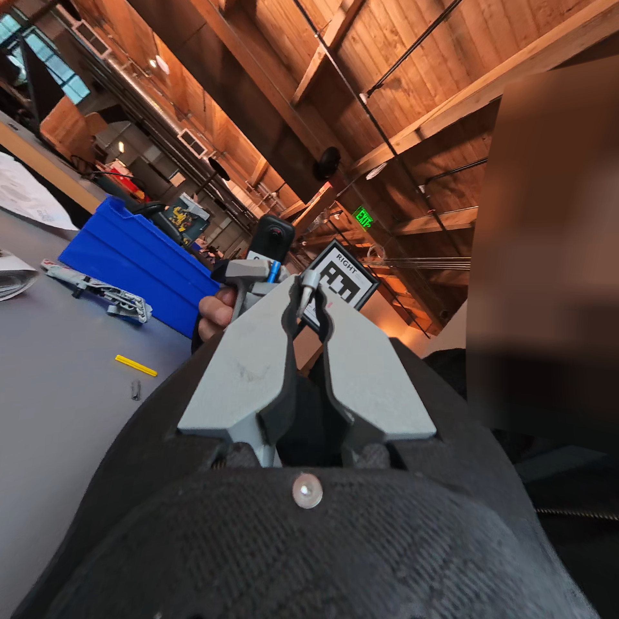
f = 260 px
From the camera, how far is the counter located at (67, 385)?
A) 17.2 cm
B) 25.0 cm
A
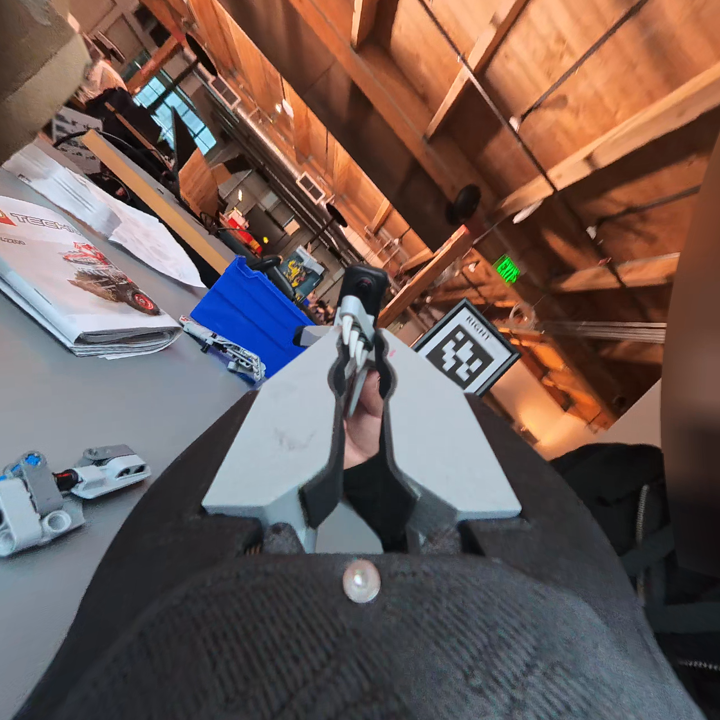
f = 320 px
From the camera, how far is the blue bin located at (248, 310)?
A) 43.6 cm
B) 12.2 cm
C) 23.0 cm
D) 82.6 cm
A
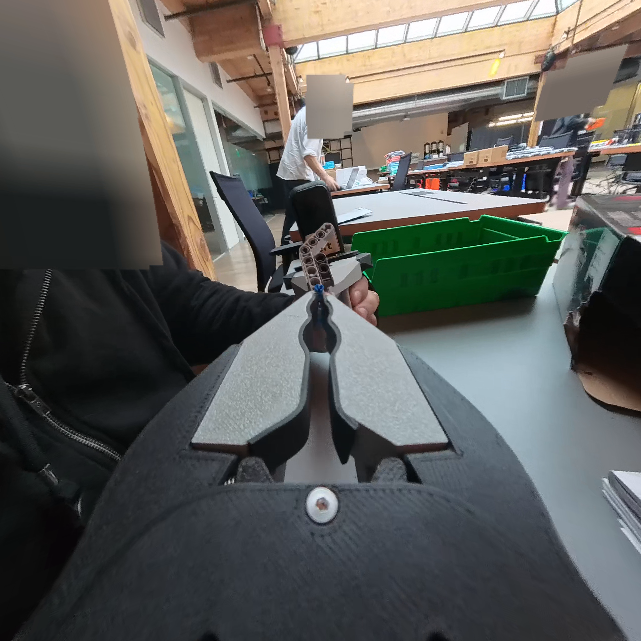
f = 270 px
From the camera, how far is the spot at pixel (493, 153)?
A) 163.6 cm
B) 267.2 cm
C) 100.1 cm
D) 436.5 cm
B
